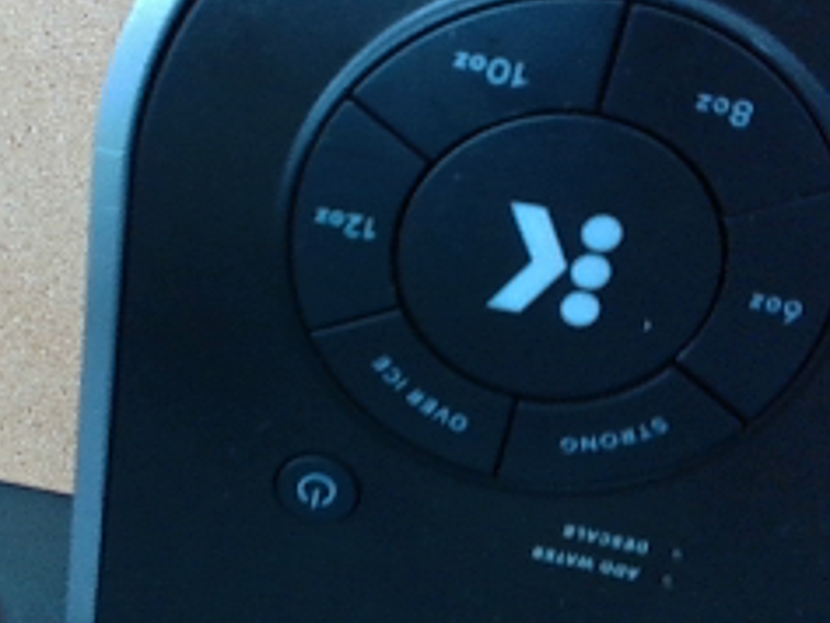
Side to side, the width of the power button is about 0.011 metres.
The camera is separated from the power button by 0.153 metres.
